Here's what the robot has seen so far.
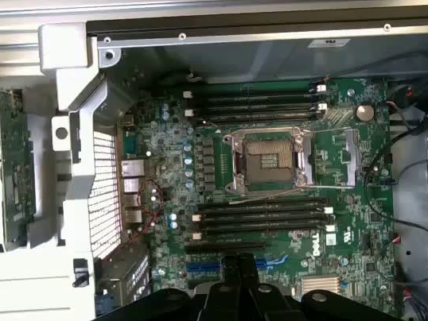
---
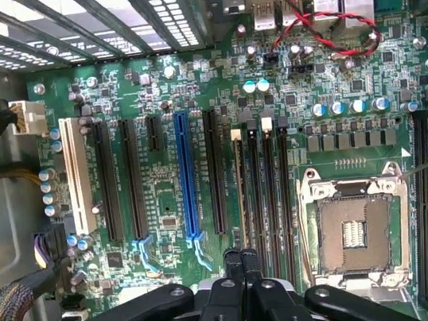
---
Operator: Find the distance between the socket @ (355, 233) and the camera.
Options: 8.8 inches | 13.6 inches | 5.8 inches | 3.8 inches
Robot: 8.8 inches
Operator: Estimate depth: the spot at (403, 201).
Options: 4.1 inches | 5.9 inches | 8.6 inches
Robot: 8.6 inches
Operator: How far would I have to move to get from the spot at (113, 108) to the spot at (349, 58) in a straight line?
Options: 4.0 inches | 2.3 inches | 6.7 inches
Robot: 6.7 inches
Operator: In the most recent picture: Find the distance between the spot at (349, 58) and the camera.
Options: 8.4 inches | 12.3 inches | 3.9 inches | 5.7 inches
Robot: 8.4 inches
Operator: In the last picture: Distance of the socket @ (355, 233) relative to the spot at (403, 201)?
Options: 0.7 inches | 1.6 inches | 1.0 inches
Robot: 1.6 inches
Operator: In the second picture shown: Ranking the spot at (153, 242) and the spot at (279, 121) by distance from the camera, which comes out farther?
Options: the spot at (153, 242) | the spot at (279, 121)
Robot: the spot at (153, 242)
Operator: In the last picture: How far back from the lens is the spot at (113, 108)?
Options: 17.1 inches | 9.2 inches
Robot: 9.2 inches
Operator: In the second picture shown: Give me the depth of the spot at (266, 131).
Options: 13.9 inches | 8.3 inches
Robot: 8.3 inches
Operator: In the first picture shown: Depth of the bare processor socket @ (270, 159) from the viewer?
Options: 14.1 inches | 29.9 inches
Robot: 14.1 inches
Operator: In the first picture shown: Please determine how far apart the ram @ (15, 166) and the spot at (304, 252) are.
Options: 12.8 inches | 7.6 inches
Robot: 12.8 inches
